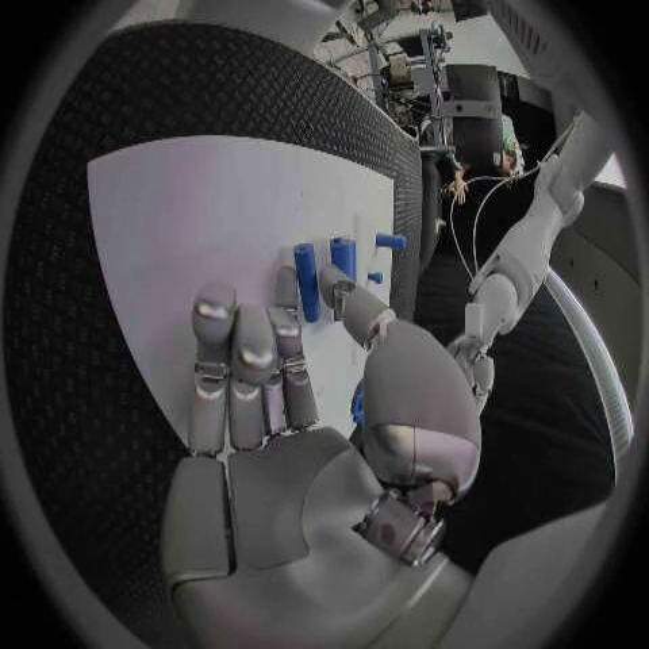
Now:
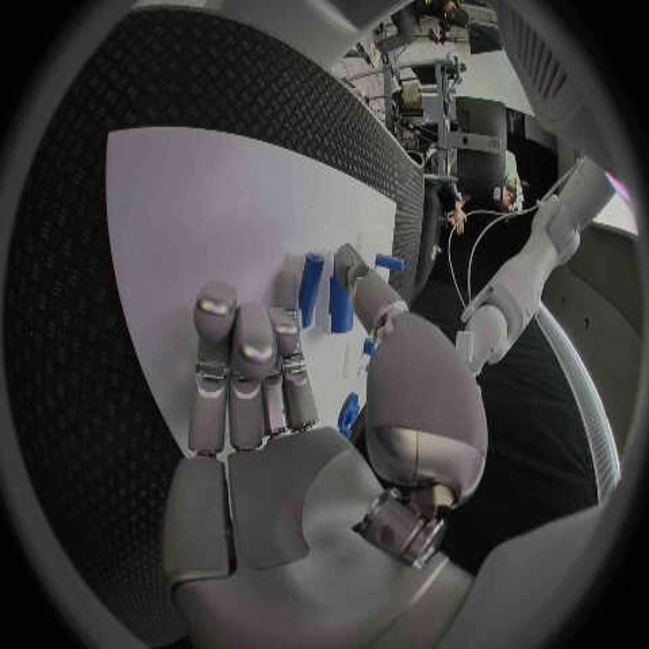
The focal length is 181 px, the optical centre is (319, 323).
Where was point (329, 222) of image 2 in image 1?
[324, 208]
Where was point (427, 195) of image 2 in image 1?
[425, 168]
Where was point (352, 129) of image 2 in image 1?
[339, 111]
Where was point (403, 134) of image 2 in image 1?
[395, 109]
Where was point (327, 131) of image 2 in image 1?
[312, 116]
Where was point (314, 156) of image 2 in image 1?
[301, 142]
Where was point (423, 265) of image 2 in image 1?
[427, 240]
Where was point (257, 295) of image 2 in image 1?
[256, 293]
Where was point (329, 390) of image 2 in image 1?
[339, 377]
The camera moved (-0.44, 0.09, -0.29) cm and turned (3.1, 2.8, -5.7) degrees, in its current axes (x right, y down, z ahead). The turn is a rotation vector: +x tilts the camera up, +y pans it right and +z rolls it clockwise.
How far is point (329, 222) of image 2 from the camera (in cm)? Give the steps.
In image 1: (324, 208)
Lens distortion: too large to triangulate
Depth ~ 16.6 cm
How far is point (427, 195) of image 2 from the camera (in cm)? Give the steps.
In image 1: (425, 168)
Lens distortion: too large to triangulate
Depth ~ 102.1 cm
